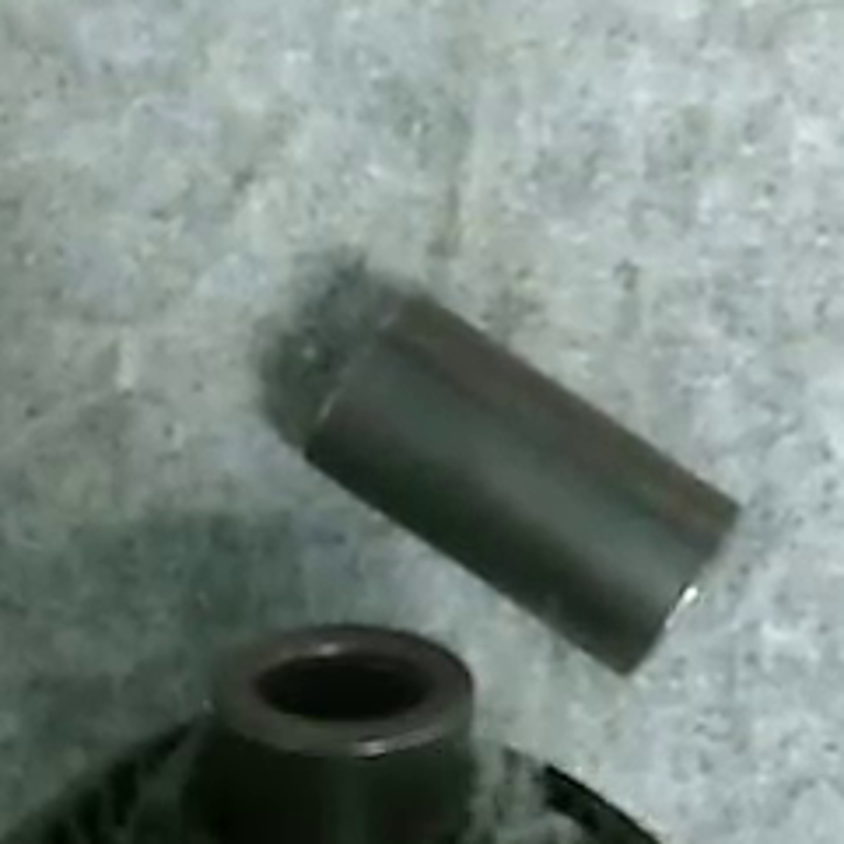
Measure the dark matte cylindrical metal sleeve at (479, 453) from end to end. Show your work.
Real span ≈ 3.3 cm
Endpoints: (348, 365), (688, 595)
Apparent span = sqrt((688 - 348)^2 + (595 - 365)^2) = 410 px
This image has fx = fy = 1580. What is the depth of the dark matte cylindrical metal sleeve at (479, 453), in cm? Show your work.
Depth = focal length * real span / apparent span = 1580 * 3.3 / 410 = 12.7 cm
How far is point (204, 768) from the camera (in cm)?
11.2
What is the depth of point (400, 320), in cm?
13.0
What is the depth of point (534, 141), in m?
0.147
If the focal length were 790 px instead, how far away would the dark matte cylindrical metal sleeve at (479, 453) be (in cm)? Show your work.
Depth = focal length * real span / apparent span = 790 * 3.3 / 410 = 6.4 cm
